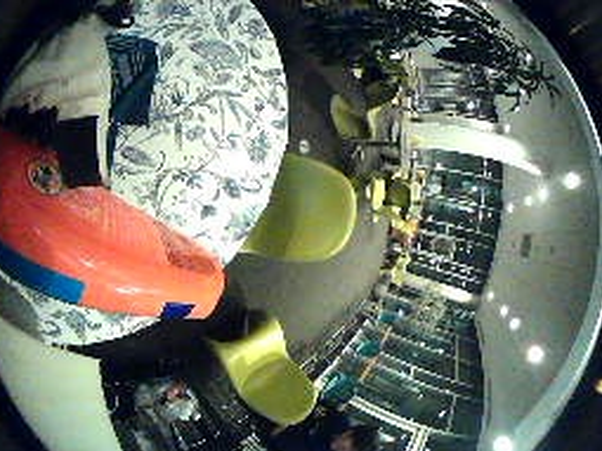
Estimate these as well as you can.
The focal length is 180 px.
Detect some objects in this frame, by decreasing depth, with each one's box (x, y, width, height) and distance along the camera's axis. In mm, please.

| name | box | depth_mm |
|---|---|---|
| yellow-green chair | [392, 253, 19, 33] | 5683 |
| yellow-green chair | [382, 177, 31, 31] | 2922 |
| yellow-green chair | [366, 177, 21, 33] | 2368 |
| yellow-green chair | [331, 94, 40, 45] | 1961 |
| yellow-green chair | [208, 316, 108, 109] | 1140 |
| yellow-green chair | [241, 153, 115, 109] | 751 |

